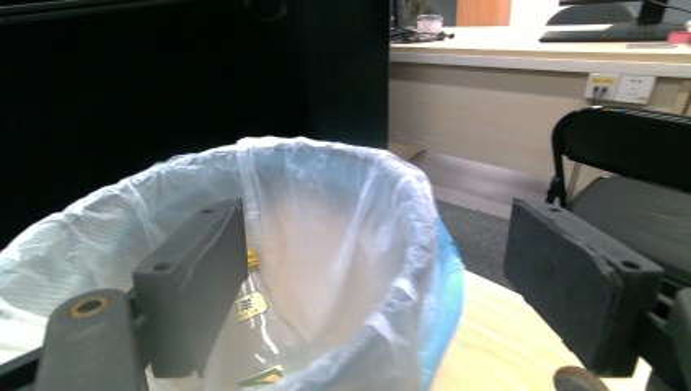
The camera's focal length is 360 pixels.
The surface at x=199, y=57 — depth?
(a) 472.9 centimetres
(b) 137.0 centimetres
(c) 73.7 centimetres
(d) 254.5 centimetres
(b) 137.0 centimetres
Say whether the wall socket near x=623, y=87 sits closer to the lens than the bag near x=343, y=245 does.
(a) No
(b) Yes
(a) No
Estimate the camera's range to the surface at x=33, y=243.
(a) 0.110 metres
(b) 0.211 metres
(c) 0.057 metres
(b) 0.211 metres
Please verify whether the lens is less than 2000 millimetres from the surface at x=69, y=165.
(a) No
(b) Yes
(b) Yes
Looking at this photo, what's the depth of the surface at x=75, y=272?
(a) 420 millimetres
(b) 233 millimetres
(b) 233 millimetres
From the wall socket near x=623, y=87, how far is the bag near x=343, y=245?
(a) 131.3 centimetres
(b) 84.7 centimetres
(a) 131.3 centimetres
